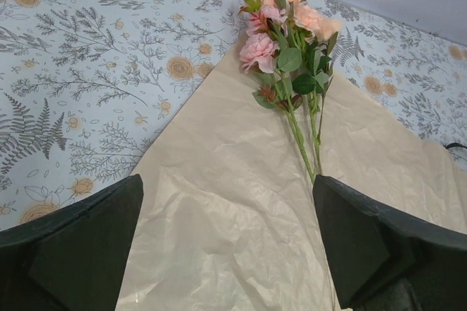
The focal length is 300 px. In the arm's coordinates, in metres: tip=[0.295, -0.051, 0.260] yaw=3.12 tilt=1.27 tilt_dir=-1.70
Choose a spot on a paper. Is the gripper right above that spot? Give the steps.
Paper: pixel (227, 254)
Spot straight below the gripper: (166, 230)
Gap right in the picture: about 0.075 m
Gap up in the picture: about -0.025 m
Picture right, in the arm's axes = (cos(yaw), sin(yaw)) = (cos(3.12), sin(3.12)) = (-1.000, 0.022)
Picture up, in the arm's axes = (-sin(yaw), cos(yaw)) = (-0.022, -1.000)
Move = gap right * picture right + gap up * picture up = 0.075 * (-1.000, 0.022) + (-0.025) * (-0.022, -1.000) = (-0.074, 0.027) m
Target = tip + move = (0.295, -0.051) + (-0.074, 0.027) = (0.221, -0.024) m
Distance to move = sqrt((-0.074)^2 + 0.027^2) = 0.079 m
Lined up (within 0.02 m)? 0.079 >= 0.02, so no
